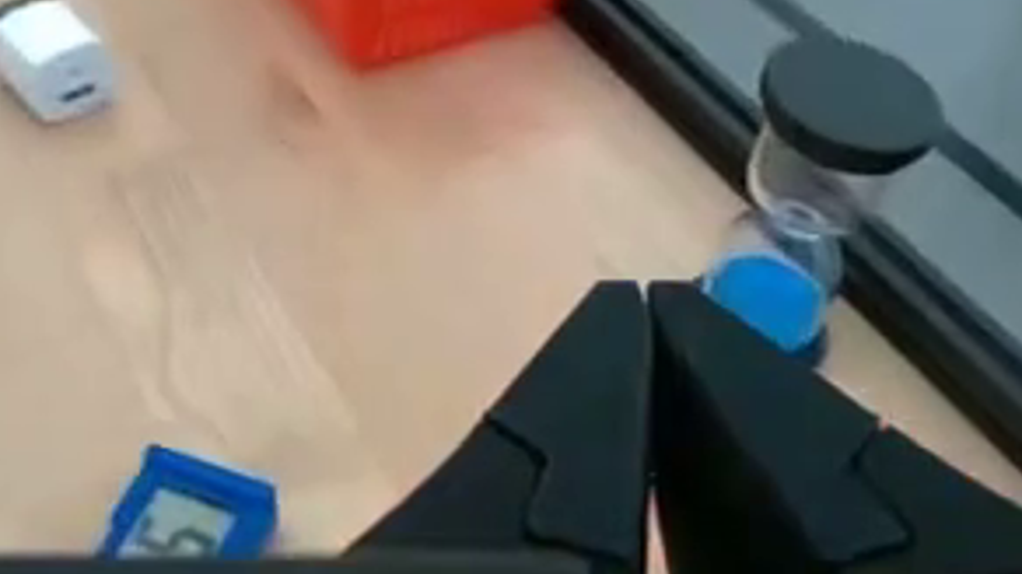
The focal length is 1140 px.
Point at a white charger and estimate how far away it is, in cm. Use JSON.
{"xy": [47, 50], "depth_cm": 36.8}
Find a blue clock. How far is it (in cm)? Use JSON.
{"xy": [194, 509], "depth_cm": 27.3}
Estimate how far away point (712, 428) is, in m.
0.08
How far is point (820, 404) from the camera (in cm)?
7.6
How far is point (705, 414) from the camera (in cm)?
7.8
